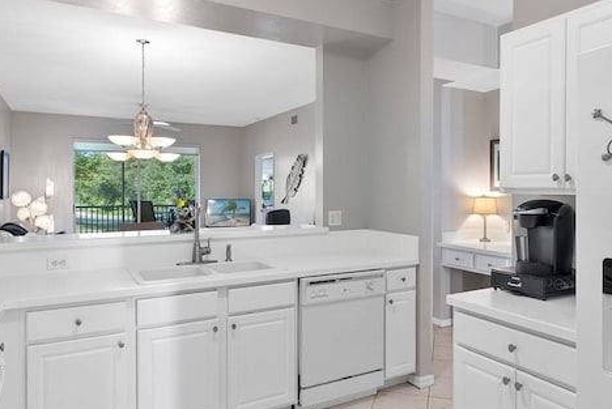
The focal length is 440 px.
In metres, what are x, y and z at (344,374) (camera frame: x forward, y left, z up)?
(2.71, -0.24, -1.03)

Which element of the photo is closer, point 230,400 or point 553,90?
point 553,90

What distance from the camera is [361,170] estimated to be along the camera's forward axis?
3.47 meters

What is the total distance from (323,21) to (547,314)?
223 centimetres

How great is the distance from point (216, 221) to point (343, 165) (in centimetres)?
595

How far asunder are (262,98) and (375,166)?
3588mm

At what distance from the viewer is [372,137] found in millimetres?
3471

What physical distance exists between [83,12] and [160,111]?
4478mm

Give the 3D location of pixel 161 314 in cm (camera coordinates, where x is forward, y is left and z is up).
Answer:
(220, 70, -53)

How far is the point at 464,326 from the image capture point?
5.97 feet

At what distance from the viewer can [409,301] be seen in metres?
2.96

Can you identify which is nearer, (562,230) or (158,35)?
(562,230)

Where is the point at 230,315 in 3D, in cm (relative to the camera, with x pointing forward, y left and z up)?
(237, 39, -58)

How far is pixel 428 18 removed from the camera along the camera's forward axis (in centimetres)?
299

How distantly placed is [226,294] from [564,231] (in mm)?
1642

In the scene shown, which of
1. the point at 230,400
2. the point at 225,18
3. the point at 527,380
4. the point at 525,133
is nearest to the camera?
the point at 527,380

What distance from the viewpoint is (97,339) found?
2090 mm

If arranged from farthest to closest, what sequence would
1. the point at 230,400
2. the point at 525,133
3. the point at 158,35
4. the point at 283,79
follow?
the point at 283,79, the point at 158,35, the point at 230,400, the point at 525,133

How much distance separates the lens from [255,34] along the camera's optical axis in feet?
10.2

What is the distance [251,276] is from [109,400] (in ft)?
2.82

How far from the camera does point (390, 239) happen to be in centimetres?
324

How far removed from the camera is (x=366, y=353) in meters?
2.78
